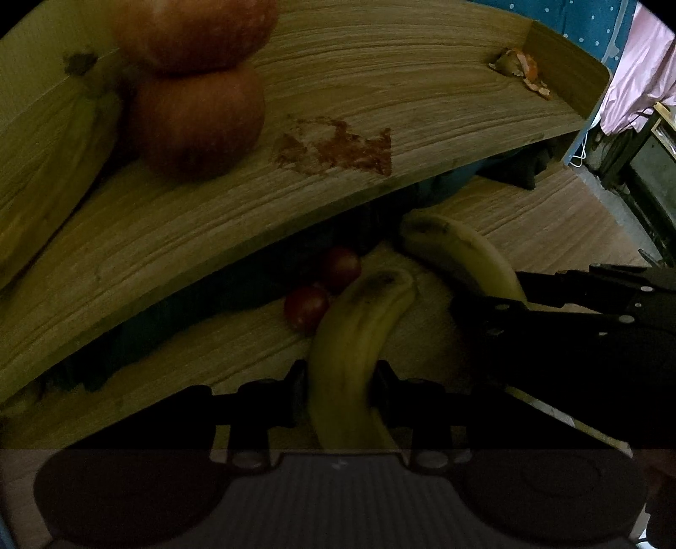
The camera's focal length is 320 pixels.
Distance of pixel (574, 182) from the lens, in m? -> Approx. 0.263 m.
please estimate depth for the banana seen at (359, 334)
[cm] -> Approx. 14.6 cm.
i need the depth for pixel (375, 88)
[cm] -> Approx. 17.9 cm.
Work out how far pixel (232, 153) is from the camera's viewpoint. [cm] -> Approx. 12.6 cm.
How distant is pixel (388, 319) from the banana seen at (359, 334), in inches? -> Approx. 0.8 in.
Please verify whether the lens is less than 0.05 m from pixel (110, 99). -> No.
